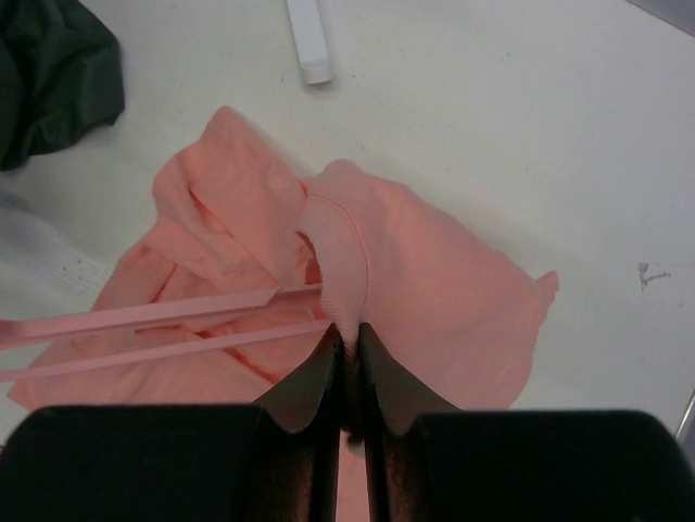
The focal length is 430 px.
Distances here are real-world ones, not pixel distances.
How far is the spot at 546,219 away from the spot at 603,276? A straight line from the spot at 546,219 to the spot at 603,276 would be 0.084 m long.
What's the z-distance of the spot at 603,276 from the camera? The camera depth at the spot at 603,276 is 0.440 m.
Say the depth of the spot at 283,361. The spot at 283,361 sits 0.400 m from the camera.
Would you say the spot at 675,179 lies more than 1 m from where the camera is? No
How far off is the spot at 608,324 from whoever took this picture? From the lens, the spot at 608,324 is about 0.438 m away.
